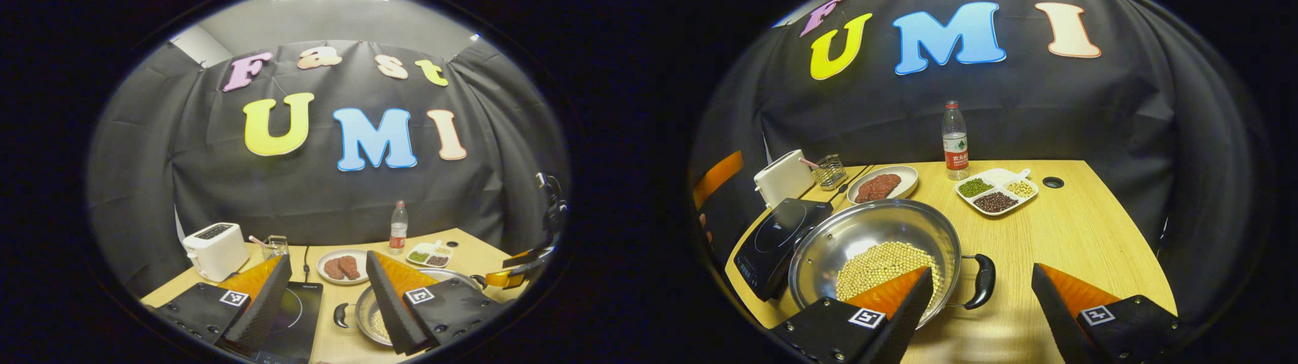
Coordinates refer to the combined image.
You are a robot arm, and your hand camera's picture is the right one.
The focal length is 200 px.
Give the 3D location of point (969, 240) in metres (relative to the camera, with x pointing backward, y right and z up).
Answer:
(-0.316, -0.008, -0.112)

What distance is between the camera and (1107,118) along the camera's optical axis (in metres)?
0.447

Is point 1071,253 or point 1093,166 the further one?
point 1093,166

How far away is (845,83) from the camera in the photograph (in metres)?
0.504

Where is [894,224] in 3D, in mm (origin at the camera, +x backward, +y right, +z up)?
(-306, -135, -80)

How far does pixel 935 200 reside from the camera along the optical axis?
1.442ft

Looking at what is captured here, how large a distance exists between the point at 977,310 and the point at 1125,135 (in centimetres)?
62.2

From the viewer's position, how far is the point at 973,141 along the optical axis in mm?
579

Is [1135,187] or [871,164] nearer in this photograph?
[1135,187]

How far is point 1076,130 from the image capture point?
1.633 ft

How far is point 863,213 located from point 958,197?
21.2 cm

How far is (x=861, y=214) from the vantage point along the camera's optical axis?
304 millimetres

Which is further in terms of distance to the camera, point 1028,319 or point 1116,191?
point 1116,191

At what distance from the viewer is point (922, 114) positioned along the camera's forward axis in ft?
1.830

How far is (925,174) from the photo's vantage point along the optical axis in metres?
0.563

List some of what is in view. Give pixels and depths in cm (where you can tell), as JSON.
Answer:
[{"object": "cooktop", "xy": [774, 243]}, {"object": "bench", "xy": [1087, 228], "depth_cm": 30.0}]

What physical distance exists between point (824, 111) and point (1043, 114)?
799 mm

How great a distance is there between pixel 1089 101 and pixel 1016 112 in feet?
0.735
